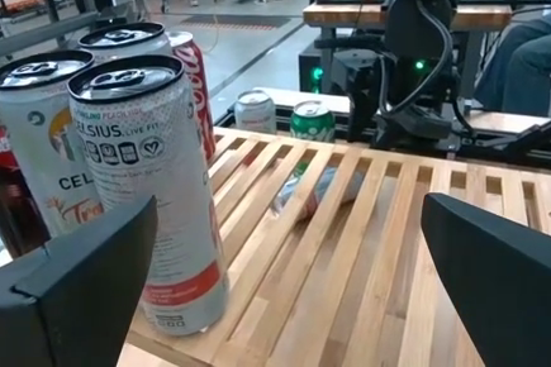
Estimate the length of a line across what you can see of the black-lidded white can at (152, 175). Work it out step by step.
Real size ≈ 16.0 cm
Endpoints: (120, 60), (197, 330)
Apparent size = √((197 - 120)² + (330 - 60)²) = 281 px
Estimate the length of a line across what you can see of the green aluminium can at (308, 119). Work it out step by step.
Real size ≈ 6.1 cm
Endpoints: (292, 117), (334, 123)
Apparent size = √((334 - 292)² + (123 - 117)²) = 42 px
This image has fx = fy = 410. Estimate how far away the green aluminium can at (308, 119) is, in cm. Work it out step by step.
Depth = focal length × real size / apparent size = 410 × 6.1 / 42 = 59.5 cm
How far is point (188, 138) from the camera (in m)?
0.190
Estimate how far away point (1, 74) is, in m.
0.211
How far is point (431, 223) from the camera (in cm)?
10.3
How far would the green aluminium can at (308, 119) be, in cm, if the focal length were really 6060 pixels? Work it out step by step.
Depth = focal length × real size / apparent size = 6060 × 6.1 / 42 = 880.1 cm
